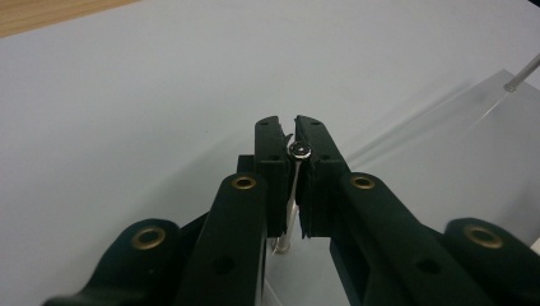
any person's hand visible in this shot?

No, none visible

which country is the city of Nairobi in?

Kenya

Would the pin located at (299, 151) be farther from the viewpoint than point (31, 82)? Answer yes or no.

no

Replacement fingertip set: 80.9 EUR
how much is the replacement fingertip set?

80.9 EUR

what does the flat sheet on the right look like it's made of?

It looks like clear or frosted plastic.

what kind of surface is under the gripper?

A plain white surface, with a strip of wood-look surface at the top left corner.

